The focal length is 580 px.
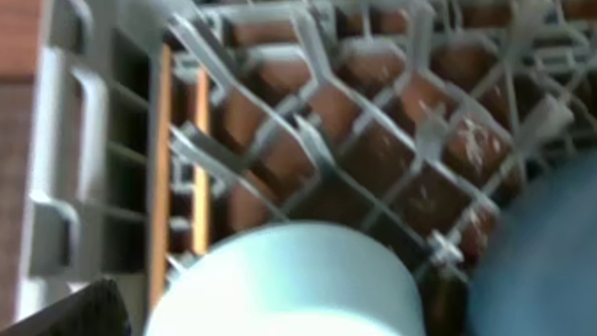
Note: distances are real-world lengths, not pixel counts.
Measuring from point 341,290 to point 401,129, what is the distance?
130 mm

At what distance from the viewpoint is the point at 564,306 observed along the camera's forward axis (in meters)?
0.21

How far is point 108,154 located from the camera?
0.29 m

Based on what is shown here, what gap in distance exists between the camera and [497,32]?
1.030 ft

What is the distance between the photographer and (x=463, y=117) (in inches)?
12.12

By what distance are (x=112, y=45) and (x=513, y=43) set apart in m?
0.21

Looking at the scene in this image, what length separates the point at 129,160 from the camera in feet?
1.03

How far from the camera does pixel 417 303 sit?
22.9 centimetres

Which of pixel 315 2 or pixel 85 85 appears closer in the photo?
pixel 85 85

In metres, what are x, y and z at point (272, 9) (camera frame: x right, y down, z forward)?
(-0.014, -0.093, 0.337)

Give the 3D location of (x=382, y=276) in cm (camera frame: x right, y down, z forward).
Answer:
(3.2, 4.1, 22.0)

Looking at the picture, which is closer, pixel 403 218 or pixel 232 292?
pixel 232 292

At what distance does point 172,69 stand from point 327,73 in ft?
0.30

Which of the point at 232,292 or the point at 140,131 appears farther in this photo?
the point at 140,131

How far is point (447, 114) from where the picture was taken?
0.31 metres

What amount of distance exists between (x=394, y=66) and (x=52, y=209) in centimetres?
18.5

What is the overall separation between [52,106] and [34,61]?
139 mm

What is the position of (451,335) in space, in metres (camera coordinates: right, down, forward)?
(0.078, 0.085, 0.291)

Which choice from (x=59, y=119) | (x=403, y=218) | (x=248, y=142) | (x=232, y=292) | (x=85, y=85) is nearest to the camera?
(x=232, y=292)

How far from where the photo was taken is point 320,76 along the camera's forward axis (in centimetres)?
32.3

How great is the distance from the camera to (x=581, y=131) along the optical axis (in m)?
0.29

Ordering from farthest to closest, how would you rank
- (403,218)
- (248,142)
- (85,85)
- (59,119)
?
(248,142) > (403,218) > (85,85) > (59,119)

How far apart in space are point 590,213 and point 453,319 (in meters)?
0.10
